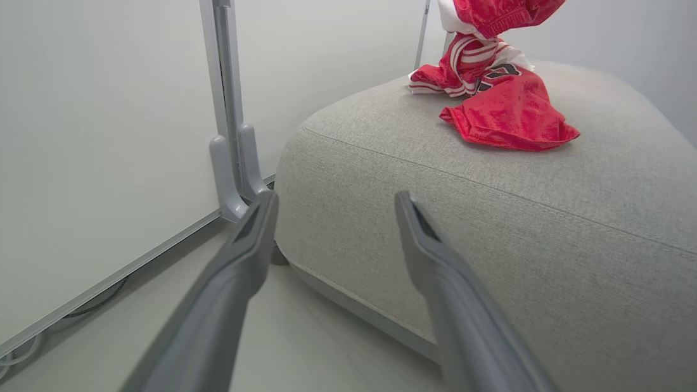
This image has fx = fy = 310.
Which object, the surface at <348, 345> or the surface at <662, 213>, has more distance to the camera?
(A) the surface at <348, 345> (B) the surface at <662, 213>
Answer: A
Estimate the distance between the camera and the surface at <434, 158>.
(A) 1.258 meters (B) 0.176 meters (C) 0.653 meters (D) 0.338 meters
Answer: D
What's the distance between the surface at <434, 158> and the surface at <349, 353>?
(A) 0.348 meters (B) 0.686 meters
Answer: A
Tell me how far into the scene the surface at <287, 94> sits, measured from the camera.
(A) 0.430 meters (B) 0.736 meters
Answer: B
